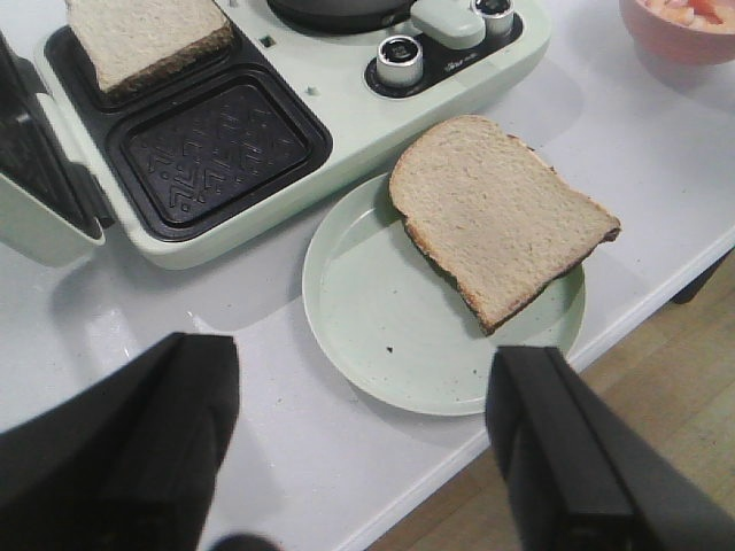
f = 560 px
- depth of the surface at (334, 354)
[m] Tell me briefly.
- 0.356m.
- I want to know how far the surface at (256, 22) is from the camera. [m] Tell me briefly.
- About 0.453m.
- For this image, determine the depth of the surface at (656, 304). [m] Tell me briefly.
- Roughly 0.377m.
